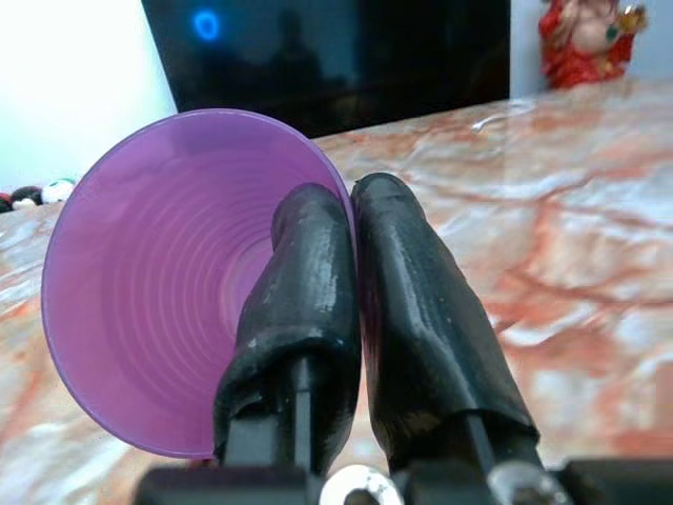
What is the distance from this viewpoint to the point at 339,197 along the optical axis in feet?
0.307

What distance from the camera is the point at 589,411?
22.5cm

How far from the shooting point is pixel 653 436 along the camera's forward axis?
0.208 meters

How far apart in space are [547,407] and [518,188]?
0.316 meters

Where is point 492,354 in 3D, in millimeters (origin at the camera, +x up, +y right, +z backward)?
(-17, 26, -69)

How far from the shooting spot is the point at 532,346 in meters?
0.273

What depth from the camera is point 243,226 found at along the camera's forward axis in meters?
0.143

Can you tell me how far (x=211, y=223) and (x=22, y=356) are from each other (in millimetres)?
357

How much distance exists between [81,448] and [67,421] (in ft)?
0.117

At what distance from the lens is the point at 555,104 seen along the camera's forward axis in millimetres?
817

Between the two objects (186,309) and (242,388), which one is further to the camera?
(186,309)

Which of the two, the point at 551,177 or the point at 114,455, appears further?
the point at 551,177

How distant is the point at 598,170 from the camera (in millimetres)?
494

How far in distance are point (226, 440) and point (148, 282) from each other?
7.6 cm

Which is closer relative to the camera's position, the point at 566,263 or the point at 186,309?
the point at 186,309

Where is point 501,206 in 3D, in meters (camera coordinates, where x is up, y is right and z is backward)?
(0.044, 0.179, -0.457)

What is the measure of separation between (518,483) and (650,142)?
0.648 m

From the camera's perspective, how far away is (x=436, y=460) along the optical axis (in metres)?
0.065

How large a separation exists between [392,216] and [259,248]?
8.3cm

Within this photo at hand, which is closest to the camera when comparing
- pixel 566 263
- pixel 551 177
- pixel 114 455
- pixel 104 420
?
pixel 104 420

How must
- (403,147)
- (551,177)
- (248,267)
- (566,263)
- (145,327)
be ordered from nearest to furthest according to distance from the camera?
(145,327) < (248,267) < (566,263) < (551,177) < (403,147)

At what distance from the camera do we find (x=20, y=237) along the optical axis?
27.45 inches

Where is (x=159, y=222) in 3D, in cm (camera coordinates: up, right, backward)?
(0.7, -5.2, -12.6)
